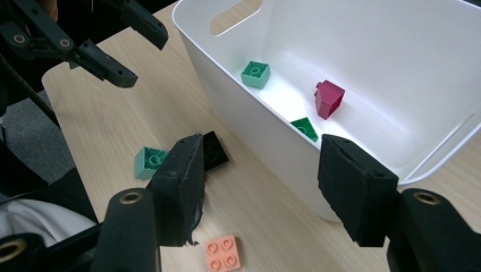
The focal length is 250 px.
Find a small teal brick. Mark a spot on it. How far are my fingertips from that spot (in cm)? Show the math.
Where the fingertips would meet: at (259, 150), depth ≈ 11.2 cm
Small teal brick: at (151, 155), depth ≈ 31.2 cm
Ahead = object depth - fingertip depth = 31.2 - 11.2 = 20.0 cm
Right of the fingertips ≈ -12.1 cm
Down from the fingertips ≈ 1.9 cm
Distance = √(ahead² + right² + down²) = √(20.0² + (-12.1)² + 1.9²) = 23.5 cm
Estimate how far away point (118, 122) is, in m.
0.367
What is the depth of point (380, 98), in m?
0.310
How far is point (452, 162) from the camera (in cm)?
28.1
